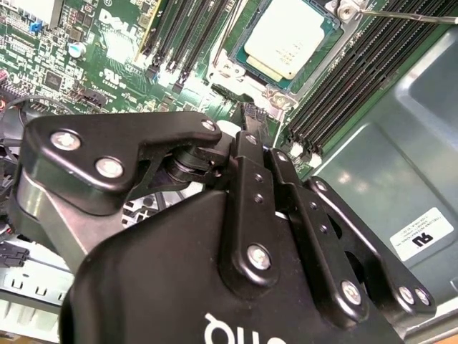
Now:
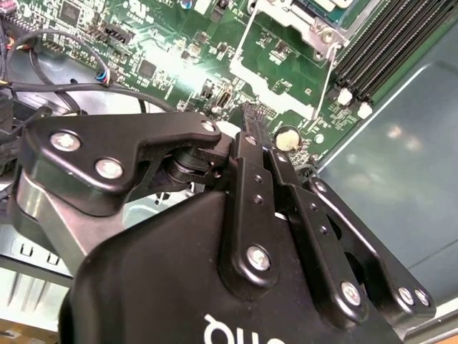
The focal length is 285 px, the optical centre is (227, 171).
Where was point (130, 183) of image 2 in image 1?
on the gripper
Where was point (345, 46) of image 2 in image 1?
[294, 107]
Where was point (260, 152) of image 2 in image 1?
on the gripper
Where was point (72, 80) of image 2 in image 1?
hidden
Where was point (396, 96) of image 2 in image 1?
[343, 147]
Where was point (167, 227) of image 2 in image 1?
on the gripper
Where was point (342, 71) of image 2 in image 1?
[293, 128]
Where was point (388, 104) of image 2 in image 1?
[337, 154]
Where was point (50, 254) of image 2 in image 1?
[38, 285]
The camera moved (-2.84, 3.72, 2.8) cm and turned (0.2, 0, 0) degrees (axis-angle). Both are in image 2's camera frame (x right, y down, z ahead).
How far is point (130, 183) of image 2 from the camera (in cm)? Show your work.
Same point in image 1: it moves with the camera, so can't triangulate
Estimated depth ≈ 7.3 cm
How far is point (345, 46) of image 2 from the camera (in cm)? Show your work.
Same point in image 1: (294, 107)
Lens distortion: small
With the camera's turn undone = (294, 107) rotated by (-0.2, 0, 0) degrees = (294, 108)
Disparity in y = 108 − 46 = 62 px
Pixels from centre = 108 − 171 = -63 px
Depth = (focal length × move down − pixels from centre × move ahead) / disparity = (285 × 3.72 − (-63) × 2.8) / 62 = (1060.2 − (-176.4)) / 62 = 1236.6 / 62 = 19.9 cm
